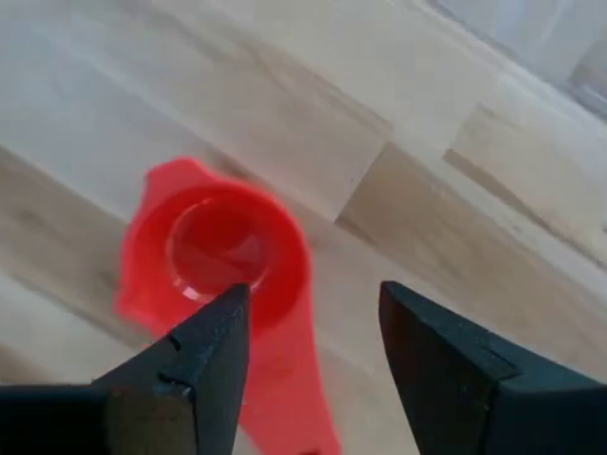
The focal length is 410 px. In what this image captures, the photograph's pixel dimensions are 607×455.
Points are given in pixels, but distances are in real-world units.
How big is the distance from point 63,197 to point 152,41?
69mm

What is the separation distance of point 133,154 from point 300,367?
10.1 centimetres

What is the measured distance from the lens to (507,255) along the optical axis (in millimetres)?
168

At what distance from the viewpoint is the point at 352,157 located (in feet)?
0.524

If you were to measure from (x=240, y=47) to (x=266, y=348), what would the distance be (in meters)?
0.110

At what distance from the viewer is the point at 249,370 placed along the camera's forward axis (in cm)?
14.0

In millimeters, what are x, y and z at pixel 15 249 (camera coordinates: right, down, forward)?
(-115, 9, 156)

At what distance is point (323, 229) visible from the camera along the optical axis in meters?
0.163

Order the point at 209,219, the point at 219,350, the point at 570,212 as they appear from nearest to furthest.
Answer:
the point at 219,350, the point at 209,219, the point at 570,212

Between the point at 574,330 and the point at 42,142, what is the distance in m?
0.227

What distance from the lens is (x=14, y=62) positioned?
0.482 ft

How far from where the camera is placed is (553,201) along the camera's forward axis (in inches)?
6.56

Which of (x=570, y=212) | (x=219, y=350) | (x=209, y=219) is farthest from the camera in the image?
(x=570, y=212)

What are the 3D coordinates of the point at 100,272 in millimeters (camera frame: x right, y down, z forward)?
(-81, 18, 159)

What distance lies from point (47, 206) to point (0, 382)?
7.8cm

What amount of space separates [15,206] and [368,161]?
13.9 cm

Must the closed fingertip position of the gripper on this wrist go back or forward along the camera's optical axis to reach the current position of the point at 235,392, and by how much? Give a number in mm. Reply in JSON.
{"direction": "back", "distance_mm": 25}

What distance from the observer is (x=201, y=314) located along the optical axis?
8.3 centimetres

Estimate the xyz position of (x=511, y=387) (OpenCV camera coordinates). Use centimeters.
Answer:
(2.9, 2.2, 5.8)

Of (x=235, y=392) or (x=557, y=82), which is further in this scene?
(x=557, y=82)

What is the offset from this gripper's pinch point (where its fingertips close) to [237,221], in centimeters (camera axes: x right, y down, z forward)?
(-2.8, -2.1, 3.5)

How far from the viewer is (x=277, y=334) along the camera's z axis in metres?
0.137

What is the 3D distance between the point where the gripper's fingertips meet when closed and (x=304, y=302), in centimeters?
2.8

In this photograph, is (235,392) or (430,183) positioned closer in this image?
(235,392)

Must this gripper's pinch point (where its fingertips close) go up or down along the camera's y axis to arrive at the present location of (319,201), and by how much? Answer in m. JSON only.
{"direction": "up", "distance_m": 0.029}

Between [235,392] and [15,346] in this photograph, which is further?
[15,346]

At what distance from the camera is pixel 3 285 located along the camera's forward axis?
157mm
